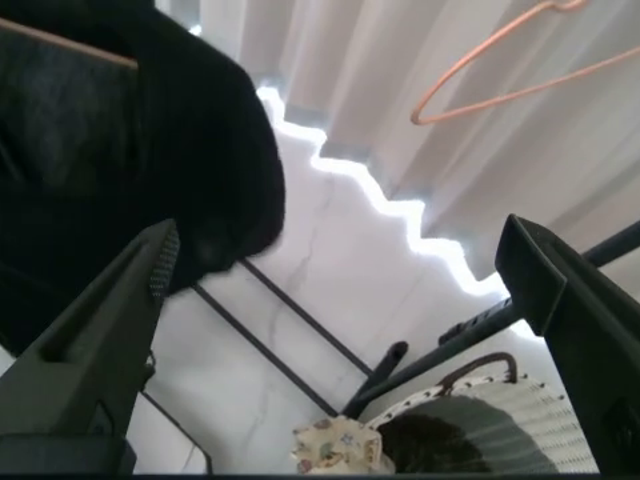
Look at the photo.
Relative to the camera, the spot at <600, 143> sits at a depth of 94 centimeters.
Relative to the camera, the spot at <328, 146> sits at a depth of 146 centimeters.
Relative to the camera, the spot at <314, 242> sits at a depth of 127 centimeters.
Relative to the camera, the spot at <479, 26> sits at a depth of 96 centimeters.
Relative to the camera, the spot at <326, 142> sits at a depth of 146 centimeters.
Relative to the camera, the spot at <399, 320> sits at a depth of 122 centimeters.
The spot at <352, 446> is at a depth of 56 centimeters.
